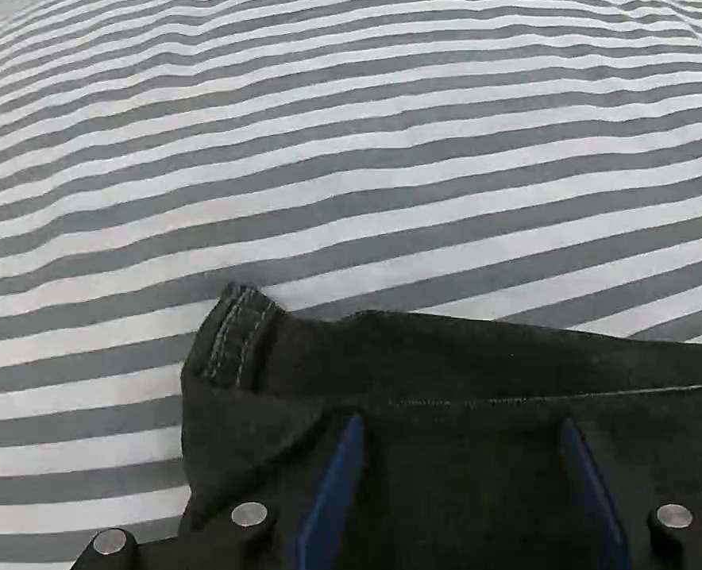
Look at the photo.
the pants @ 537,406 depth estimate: 11 centimetres
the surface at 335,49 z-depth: 20 centimetres
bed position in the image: 457,113
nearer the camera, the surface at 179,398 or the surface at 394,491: The surface at 394,491
